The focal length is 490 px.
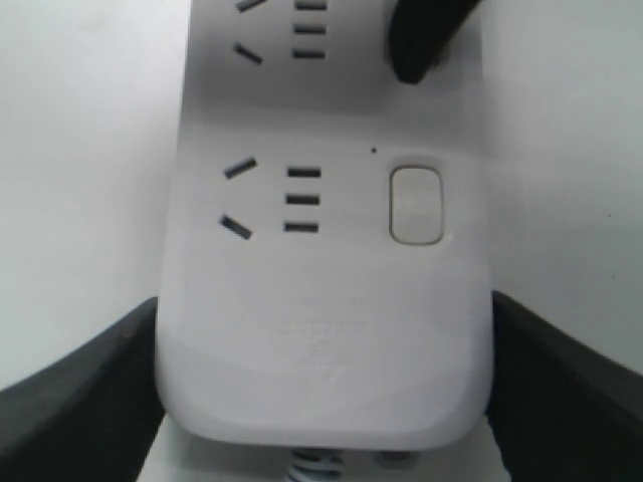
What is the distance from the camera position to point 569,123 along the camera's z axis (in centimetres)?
14.4

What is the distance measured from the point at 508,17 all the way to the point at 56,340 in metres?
0.16

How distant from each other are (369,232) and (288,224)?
0.02 meters

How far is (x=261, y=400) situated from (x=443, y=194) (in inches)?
2.20

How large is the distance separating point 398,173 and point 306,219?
22mm

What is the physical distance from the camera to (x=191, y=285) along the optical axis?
0.10 metres

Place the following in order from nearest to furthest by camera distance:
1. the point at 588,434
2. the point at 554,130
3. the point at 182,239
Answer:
1. the point at 588,434
2. the point at 182,239
3. the point at 554,130

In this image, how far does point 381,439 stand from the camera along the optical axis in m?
0.10

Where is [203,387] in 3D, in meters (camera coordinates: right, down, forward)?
(-0.023, 0.033, 0.096)

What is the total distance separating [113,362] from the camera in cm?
8.6

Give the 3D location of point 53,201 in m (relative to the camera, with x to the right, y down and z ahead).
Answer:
(-0.076, -0.005, 0.142)

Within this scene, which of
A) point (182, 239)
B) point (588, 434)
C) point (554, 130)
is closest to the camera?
point (588, 434)

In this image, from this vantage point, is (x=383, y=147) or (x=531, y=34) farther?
(x=531, y=34)

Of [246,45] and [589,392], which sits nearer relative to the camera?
[589,392]

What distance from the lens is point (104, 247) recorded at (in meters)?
0.14

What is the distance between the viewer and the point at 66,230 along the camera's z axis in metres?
0.14

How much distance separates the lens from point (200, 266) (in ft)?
0.33

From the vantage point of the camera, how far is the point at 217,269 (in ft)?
0.33

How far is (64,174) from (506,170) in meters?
0.13

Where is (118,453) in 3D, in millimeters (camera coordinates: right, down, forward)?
(-36, 42, 90)

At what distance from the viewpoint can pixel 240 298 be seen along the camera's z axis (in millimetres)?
100

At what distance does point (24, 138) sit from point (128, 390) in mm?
94

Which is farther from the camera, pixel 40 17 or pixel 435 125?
pixel 40 17
